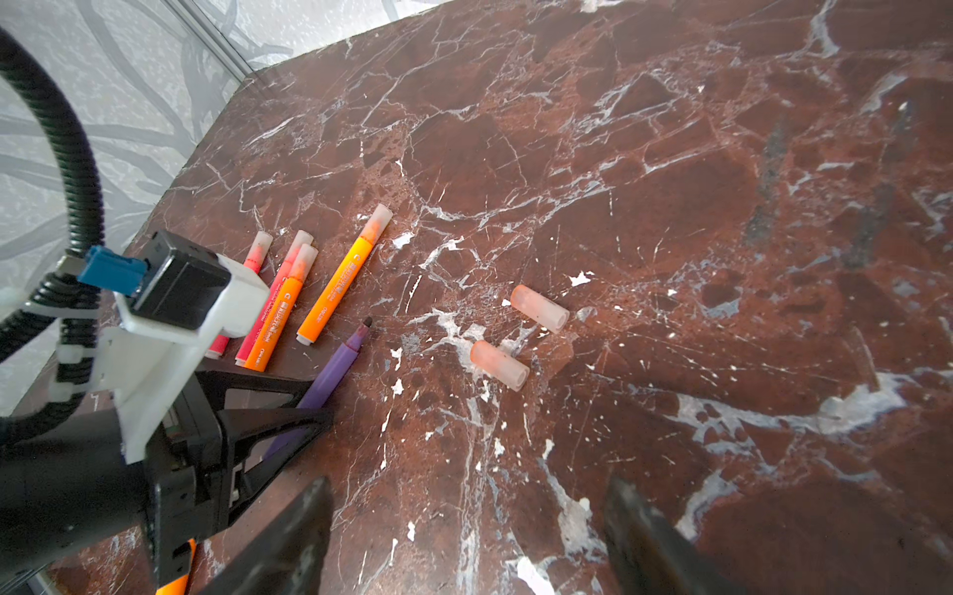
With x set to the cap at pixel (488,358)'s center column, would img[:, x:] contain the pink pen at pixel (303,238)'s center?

no

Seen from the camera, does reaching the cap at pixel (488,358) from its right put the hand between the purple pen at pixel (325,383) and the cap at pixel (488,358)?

no

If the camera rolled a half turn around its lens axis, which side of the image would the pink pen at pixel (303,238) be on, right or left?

right

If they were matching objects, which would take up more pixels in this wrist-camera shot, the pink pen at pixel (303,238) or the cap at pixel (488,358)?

the cap

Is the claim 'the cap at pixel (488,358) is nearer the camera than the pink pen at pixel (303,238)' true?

yes

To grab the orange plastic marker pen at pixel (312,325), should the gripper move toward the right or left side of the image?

left

